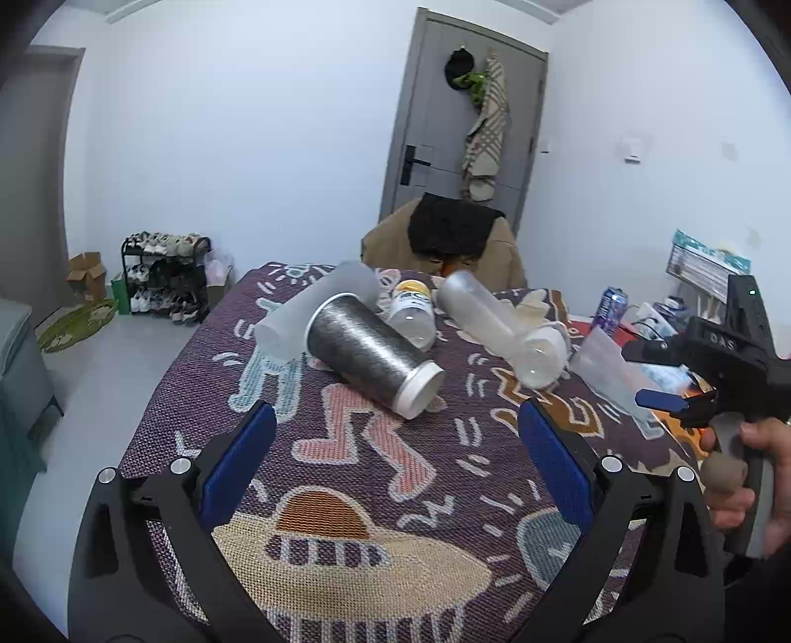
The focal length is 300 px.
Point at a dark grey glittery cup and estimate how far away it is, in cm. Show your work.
Position in the image: (369, 356)
Edge pixels: (351, 383), (394, 330)
Span in pixels = √((394 - 351)² + (383 - 330)²) = 68 px
Real span ≈ 7.0 cm
Distance = focal length · real span / span in pixels = 300 · 7.0 / 68 = 30.9 cm
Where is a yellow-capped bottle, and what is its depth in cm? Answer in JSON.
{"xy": [413, 314], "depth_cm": 39.4}
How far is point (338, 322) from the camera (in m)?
0.308
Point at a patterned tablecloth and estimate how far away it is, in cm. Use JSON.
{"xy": [346, 470], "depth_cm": 23.0}
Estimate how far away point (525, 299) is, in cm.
58.5
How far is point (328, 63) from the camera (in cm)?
122.3
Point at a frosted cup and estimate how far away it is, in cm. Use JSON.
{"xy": [290, 320], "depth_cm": 32.8}
